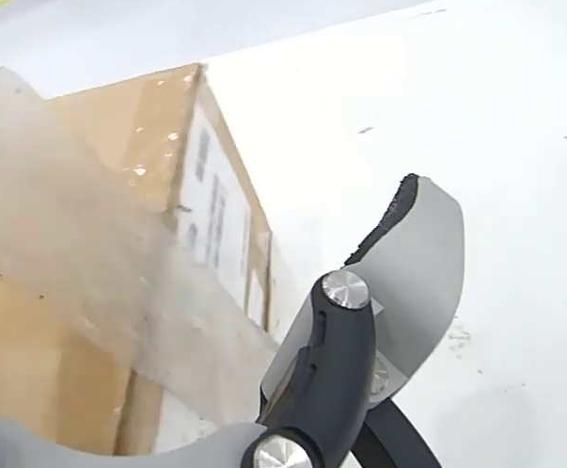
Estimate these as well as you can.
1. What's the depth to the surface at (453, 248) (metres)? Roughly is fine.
0.10 metres
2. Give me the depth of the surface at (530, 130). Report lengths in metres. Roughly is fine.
0.35 metres
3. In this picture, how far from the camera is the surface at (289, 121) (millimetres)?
404 millimetres
